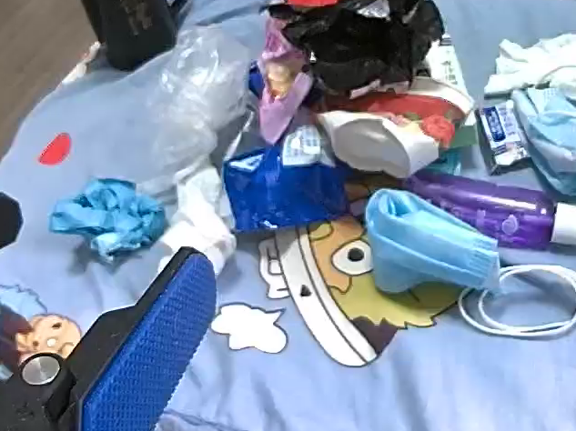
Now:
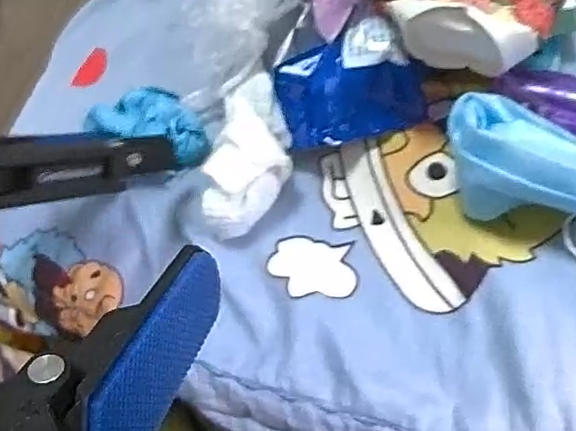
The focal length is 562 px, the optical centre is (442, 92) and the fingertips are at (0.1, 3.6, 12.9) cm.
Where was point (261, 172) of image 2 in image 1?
[209, 246]
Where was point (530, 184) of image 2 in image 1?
[430, 259]
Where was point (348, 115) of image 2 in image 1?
[283, 204]
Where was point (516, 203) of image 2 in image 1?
[420, 278]
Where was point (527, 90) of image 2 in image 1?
[430, 189]
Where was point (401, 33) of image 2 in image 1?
[330, 140]
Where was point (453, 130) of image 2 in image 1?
[369, 219]
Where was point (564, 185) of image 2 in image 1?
[457, 260]
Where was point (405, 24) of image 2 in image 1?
[333, 132]
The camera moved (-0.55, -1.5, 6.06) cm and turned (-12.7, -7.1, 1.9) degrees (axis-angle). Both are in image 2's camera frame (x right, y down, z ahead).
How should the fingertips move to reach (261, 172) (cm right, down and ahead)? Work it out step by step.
Match in image 1: (209, 246)
Lens distortion: too large to triangulate
Estimated depth ≈ 24.7 cm
Right of the camera ≈ -8.3 cm
Down from the camera ≈ 3.7 cm
Offset = (right, down, depth) - fingertips = (-8.3, 3.7, 24.7) - (0.1, 3.6, 12.9) = (-8.4, 0.1, 11.8) cm
Would closing now pinch that exact spot? no
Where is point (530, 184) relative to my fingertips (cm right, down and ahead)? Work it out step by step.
Match in image 1: (430, 259)
Lens distortion: too large to triangulate
Estimated depth ≈ 21.6 cm
Right of the camera = (x - centre x) × depth / focal length = (530 - 442) × 21.6 / 562 = 3.4 cm
Down from the camera = (y - centre y) × depth / focal length = (184 - 92) × 21.6 / 562 = 3.5 cm
Offset = (right, down, depth) - fingertips = (3.4, 3.5, 21.6) - (0.1, 3.6, 12.9) = (3.3, -0.1, 8.7) cm
Would closing now pinch that exact spot? no
